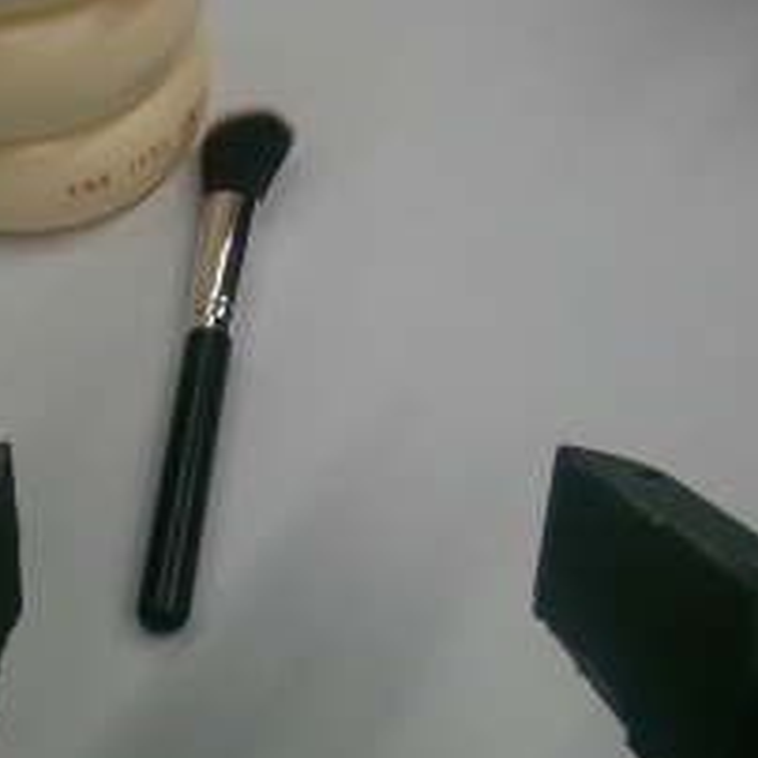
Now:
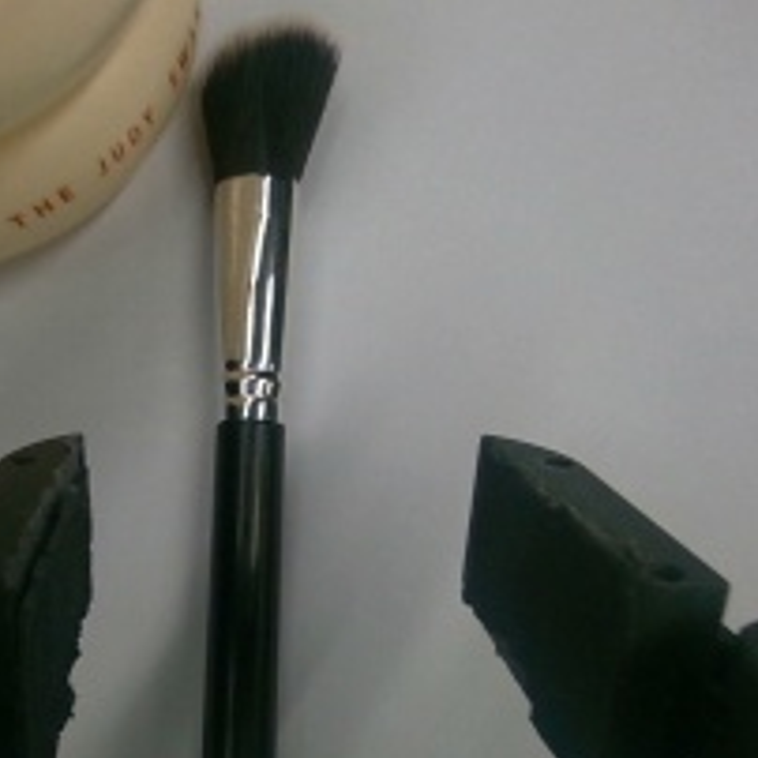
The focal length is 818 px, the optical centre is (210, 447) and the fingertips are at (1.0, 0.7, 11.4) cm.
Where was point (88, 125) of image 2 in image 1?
[126, 137]
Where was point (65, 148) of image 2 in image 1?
[110, 148]
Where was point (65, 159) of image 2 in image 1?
[109, 156]
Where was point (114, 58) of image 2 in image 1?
[148, 100]
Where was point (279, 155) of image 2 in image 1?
[251, 185]
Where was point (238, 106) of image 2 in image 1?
[224, 153]
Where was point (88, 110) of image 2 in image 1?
[127, 127]
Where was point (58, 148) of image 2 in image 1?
[105, 147]
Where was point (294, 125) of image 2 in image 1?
[261, 170]
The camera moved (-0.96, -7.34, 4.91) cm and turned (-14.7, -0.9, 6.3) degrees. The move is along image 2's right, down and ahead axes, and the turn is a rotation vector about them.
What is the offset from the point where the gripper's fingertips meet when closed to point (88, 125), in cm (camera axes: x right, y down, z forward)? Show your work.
In image 1: (126, 137)
Lens distortion: small
With the camera's turn undone = (126, 137) rotated by (14.7, 0.9, -6.3) degrees = (77, -121)
Disparity in y = -121 − 125 = -246 px
Pixels from centre = -121 − 447 = -568 px
Depth = (focal length × move down − pixels from centre × move ahead) ÷ disparity = (818 × (-7.34) − (-568) × 4.91) ÷ (-246) = (-6004.12 − (-2788.88)) ÷ (-246) = -3215.24 ÷ (-246) = 13.1 cm
Right of the camera = (x − centre x) × depth ÷ focal length = (88 − 210) × 13.1 ÷ 818 = -2.0 cm
Down from the camera = (y − centre y) × depth ÷ focal length = (125 − 447) × 13.1 ÷ 818 = -5.2 cm
Offset = (right, down, depth) − fingertips = (-2.0, -5.2, 13.1) − (1.0, 0.7, 11.4) = (-3.0, -5.9, 1.7) cm
Between the fingers? no
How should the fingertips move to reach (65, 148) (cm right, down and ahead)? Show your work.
In image 1: (110, 148)
Lens distortion: small
With the camera's turn undone = (110, 148) rotated by (14.7, 0.9, -6.3) degrees = (61, -105)
Disparity in y = -105 − 148 = -253 px
Pixels from centre = -105 − 447 = -552 px
Depth = (focal length × move down − pixels from centre × move ahead) ÷ disparity = (818 × (-7.34) − (-552) × 4.91) ÷ (-253) = (-6004.12 − (-2710.32)) ÷ (-253) = -3293.8 ÷ (-253) = 13.0 cm
Right of the camera = (x − centre x) × depth ÷ focal length = (65 − 210) × 13.0 ÷ 818 = -2.3 cm
Down from the camera = (y − centre y) × depth ÷ focal length = (148 − 447) × 13.0 ÷ 818 = -4.8 cm
Offset = (right, down, depth) − fingertips = (-2.3, -4.8, 13.0) − (1.0, 0.7, 11.4) = (-3.3, -5.5, 1.6) cm
Between the fingers? no
